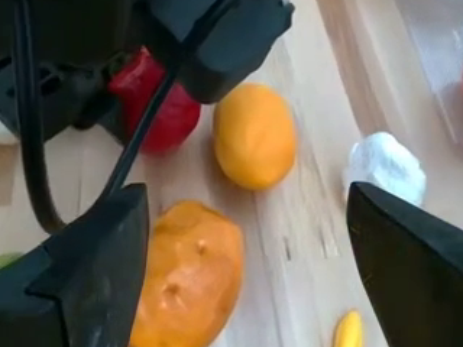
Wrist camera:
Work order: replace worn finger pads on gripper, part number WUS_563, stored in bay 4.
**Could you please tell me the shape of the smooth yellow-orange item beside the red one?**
It has a rounded, oval shape.

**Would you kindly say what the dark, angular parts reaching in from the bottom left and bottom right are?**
They appear to be the fingers of the gripper.

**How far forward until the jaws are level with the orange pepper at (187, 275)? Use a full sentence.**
The fingertips would come level with the orange pepper at (187, 275) after a forward move of 4.1 in.

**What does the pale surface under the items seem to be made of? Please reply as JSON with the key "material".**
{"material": "wood"}

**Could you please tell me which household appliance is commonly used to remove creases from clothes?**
An iron

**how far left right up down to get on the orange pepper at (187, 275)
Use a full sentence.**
You point straight at the orange pepper at (187, 275) after moving 0.8 in to the left and 4.0 in down.

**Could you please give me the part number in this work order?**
WUS_563

